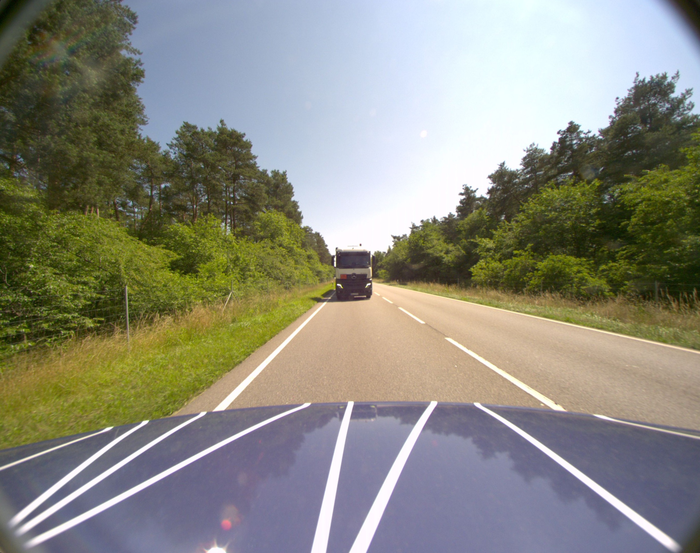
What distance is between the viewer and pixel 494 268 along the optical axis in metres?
23.0

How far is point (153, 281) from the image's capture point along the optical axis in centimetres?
991

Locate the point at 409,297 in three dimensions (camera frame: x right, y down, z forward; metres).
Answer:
(4.15, 1.35, 17.69)

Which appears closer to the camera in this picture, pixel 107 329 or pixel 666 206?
pixel 107 329

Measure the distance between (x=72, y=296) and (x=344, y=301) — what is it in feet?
39.5

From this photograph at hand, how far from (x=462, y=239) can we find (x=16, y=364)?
4580cm

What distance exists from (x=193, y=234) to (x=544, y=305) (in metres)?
24.3

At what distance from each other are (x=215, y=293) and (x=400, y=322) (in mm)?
10480

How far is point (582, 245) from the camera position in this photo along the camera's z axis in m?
22.5

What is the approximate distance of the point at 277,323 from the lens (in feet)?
27.9

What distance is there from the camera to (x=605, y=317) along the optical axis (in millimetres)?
8367

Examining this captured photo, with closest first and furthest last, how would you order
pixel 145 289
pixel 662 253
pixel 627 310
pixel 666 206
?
pixel 627 310 < pixel 145 289 < pixel 662 253 < pixel 666 206

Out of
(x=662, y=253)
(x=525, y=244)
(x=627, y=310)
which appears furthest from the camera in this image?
(x=525, y=244)

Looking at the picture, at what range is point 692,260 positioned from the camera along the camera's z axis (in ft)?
35.9

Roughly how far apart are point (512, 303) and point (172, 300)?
16164 millimetres

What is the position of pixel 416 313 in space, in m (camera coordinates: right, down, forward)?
(2.78, 1.46, 10.48)

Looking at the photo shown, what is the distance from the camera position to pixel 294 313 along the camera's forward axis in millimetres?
10571

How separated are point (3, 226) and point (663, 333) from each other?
20588 millimetres

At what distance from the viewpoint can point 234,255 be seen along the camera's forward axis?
61.3ft

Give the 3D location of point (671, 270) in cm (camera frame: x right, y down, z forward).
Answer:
(1492, -41, 1147)

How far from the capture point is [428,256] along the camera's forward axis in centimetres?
4168

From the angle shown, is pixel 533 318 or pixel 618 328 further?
pixel 533 318
